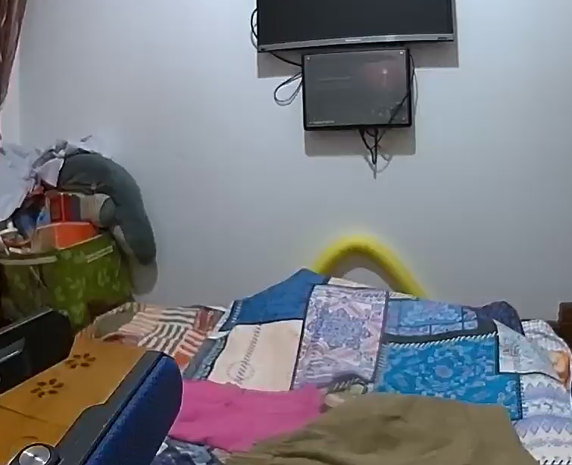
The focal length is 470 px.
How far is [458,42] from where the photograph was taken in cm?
153.8

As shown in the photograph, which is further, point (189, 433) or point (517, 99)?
point (517, 99)

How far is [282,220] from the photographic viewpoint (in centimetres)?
184.4

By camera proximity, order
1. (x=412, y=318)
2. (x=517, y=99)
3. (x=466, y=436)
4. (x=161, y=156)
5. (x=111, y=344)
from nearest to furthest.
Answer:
(x=466, y=436) < (x=412, y=318) < (x=111, y=344) < (x=517, y=99) < (x=161, y=156)

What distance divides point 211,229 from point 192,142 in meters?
0.36

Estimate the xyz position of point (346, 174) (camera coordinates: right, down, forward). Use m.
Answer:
(0.226, -0.219, 1.747)

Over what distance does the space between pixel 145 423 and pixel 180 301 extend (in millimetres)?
2002

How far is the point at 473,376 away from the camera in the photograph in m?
0.71

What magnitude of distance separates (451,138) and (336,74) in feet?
1.58

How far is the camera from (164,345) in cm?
117.2

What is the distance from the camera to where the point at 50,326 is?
0.14 m

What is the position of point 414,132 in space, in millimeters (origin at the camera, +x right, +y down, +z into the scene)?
(467, -373, 1649)

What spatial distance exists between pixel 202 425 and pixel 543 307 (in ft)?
4.89

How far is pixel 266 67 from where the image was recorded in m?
1.75

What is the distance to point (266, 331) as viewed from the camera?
38.23 inches

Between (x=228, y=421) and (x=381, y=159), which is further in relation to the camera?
(x=381, y=159)

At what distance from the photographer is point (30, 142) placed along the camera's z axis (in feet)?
6.87

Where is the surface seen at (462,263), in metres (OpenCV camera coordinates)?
(0.672, 0.123, 1.698)

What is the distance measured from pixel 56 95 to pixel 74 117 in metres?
0.17

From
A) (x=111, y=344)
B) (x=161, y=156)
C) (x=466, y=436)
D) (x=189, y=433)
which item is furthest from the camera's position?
(x=161, y=156)

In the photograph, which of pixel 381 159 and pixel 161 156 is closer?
pixel 381 159

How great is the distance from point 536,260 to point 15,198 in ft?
7.21

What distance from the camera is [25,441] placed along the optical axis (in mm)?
696
